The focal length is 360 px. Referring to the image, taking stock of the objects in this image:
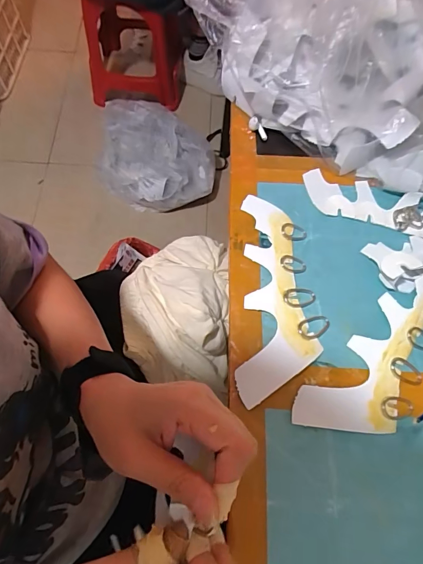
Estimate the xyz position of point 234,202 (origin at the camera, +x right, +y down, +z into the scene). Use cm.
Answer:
(2.7, -9.4, 42.4)

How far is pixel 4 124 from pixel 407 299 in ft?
4.853

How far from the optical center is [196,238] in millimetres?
566

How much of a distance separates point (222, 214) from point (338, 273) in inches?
40.23

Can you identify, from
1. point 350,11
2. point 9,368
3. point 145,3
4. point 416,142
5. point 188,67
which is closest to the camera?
point 9,368

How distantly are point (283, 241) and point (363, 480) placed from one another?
0.243 meters

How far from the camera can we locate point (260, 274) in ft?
1.275

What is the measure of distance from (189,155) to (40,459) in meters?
1.106

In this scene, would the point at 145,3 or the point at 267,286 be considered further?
the point at 145,3

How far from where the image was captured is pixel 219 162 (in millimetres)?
1385

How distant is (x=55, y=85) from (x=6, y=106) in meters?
0.215

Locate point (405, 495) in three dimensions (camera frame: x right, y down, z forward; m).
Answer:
(0.169, 0.187, 0.315)

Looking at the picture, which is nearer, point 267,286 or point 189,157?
point 267,286

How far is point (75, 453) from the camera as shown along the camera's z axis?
1.185 ft

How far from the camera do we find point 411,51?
1.441 ft

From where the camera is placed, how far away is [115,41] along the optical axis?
143.3 cm

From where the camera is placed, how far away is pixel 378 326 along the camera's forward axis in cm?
37.1

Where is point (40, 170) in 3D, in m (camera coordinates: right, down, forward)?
(-0.617, -0.403, 1.290)

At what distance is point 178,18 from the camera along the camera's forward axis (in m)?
1.353

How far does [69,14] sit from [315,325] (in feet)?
5.337

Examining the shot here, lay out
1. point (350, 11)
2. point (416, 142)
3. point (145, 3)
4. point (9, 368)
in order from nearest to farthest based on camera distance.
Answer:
1. point (9, 368)
2. point (350, 11)
3. point (416, 142)
4. point (145, 3)

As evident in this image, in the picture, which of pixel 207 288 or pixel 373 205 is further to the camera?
pixel 207 288

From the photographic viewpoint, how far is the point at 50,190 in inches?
51.53
